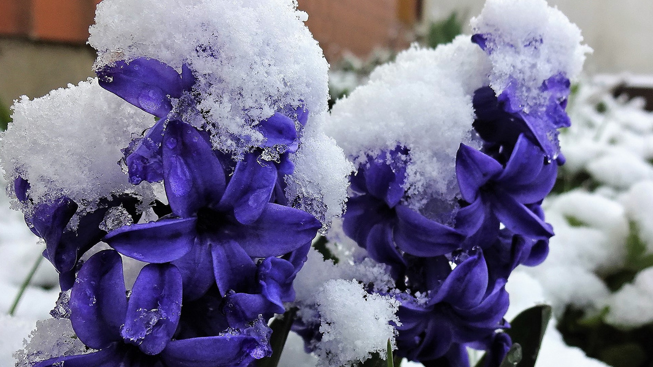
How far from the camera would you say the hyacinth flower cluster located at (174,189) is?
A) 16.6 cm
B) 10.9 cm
A
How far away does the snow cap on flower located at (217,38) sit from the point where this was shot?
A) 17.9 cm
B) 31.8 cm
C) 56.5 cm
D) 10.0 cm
A
